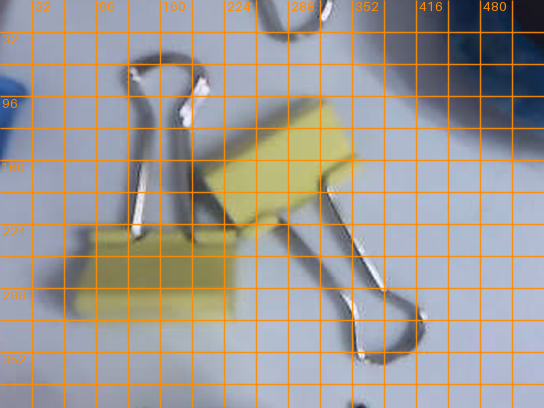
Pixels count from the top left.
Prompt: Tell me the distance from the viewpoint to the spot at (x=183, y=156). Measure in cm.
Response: 13.8

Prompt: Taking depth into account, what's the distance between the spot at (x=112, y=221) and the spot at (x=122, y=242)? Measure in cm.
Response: 0.5

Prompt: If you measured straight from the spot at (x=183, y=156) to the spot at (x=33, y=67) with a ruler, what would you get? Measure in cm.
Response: 3.2

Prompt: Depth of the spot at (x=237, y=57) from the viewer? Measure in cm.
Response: 13.8

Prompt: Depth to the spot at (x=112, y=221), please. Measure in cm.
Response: 13.9

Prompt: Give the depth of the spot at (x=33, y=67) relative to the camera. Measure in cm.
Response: 13.9

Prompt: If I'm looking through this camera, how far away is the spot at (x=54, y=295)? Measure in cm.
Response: 13.9

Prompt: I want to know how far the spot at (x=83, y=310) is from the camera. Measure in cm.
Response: 12.9

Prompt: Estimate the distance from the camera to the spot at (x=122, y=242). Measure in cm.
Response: 13.7

